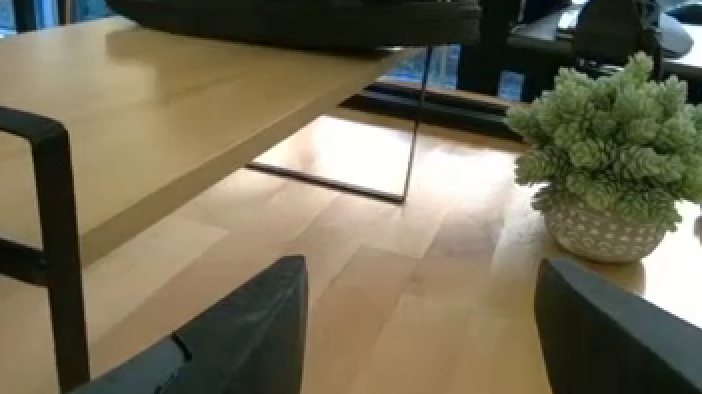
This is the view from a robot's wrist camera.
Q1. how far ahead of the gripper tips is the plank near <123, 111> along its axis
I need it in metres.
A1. 0.171

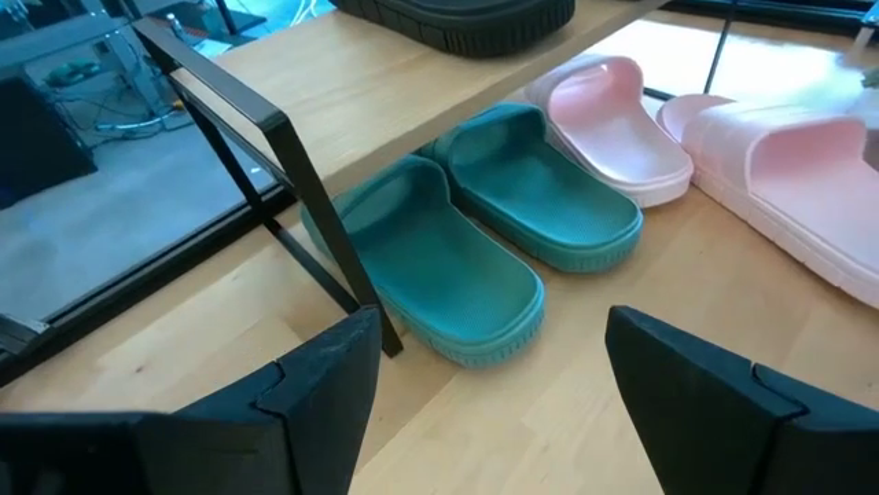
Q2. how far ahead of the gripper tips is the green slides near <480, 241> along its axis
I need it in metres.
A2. 0.208

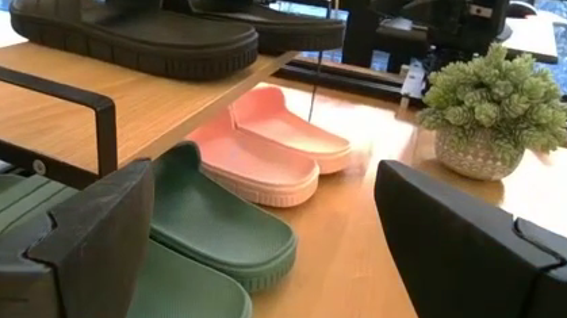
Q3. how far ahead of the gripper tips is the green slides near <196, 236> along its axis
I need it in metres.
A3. 0.192

